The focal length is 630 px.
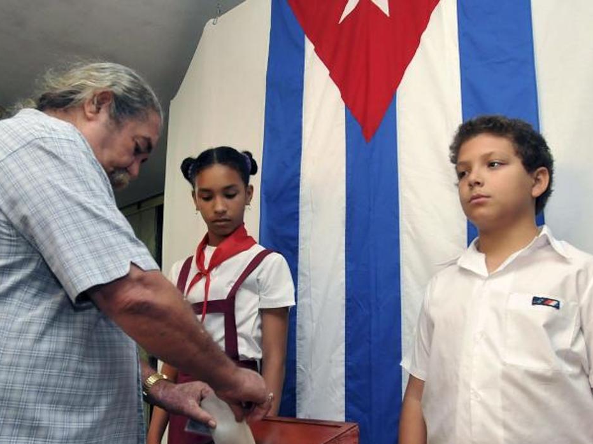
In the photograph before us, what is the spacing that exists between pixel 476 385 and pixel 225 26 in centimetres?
174

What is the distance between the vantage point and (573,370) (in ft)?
3.42

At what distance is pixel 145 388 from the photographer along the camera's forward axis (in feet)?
3.93

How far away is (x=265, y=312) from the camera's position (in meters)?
1.52

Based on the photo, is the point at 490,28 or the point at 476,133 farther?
the point at 490,28

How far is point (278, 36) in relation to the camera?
2073 millimetres

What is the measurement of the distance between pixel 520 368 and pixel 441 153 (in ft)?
2.26

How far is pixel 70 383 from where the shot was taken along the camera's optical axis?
87 centimetres

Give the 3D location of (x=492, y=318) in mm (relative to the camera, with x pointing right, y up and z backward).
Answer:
(344, -170, -1119)

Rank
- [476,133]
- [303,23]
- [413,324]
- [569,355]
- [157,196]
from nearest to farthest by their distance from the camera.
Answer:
1. [569,355]
2. [476,133]
3. [413,324]
4. [303,23]
5. [157,196]

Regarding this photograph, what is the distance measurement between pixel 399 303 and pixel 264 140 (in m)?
0.74

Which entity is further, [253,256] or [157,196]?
[157,196]

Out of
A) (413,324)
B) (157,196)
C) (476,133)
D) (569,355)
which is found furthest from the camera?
(157,196)

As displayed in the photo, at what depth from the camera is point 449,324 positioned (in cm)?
118

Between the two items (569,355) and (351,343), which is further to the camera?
(351,343)

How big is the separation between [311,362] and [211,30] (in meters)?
1.40

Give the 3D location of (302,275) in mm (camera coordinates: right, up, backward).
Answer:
(18, -153, -1813)

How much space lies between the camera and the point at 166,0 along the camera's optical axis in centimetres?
246

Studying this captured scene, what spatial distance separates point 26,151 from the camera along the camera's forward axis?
860 millimetres

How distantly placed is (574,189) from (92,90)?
0.99m

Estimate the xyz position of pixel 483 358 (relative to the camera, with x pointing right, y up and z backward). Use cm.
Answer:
(32, -24, -110)

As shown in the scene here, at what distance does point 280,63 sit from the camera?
2044mm

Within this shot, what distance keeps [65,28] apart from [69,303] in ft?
6.84
